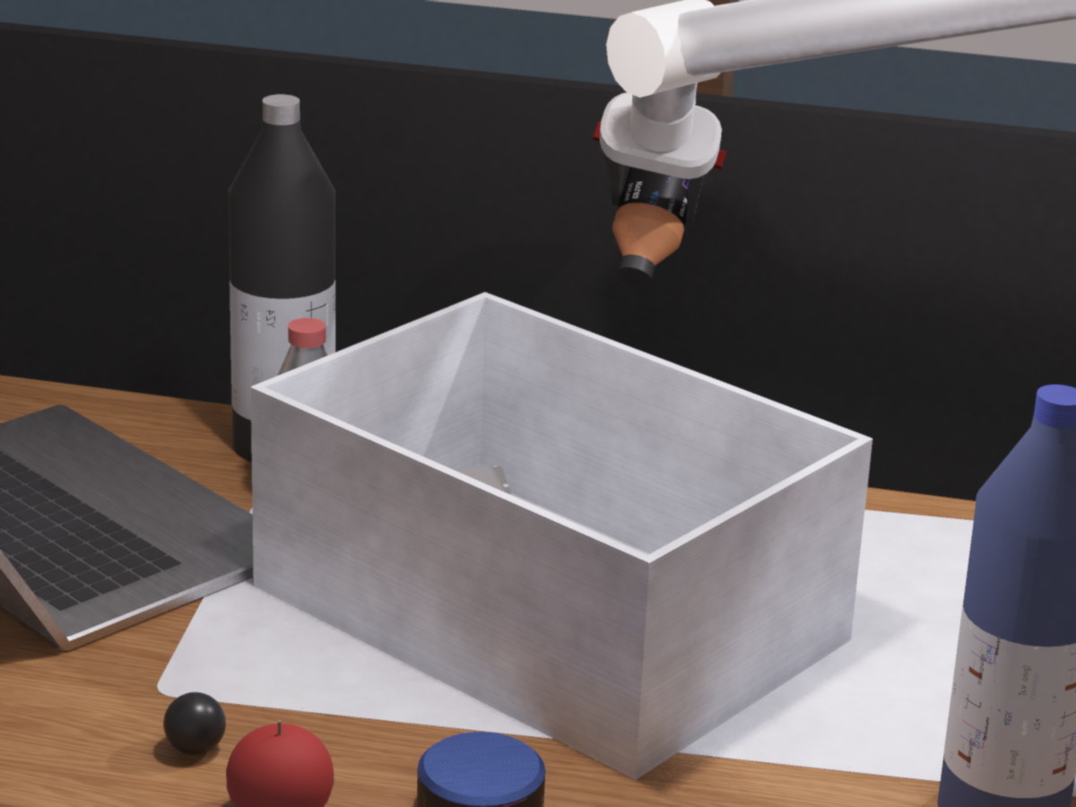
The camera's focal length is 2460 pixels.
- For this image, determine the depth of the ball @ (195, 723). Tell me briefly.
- Depth: 1.66 m.
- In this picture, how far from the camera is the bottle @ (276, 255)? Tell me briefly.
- 2.00 m.
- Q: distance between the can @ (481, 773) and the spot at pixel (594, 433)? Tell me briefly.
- Looks like 0.42 m.
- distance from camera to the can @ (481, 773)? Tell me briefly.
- 1.62 m.
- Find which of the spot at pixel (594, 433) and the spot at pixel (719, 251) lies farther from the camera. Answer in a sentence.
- The spot at pixel (719, 251), it's more distant.
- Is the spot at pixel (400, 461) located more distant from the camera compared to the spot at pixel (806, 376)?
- no
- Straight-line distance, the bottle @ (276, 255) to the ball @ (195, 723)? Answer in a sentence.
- That's roughly 0.48 m.
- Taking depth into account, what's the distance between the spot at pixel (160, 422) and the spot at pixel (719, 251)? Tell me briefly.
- Close to 0.54 m.
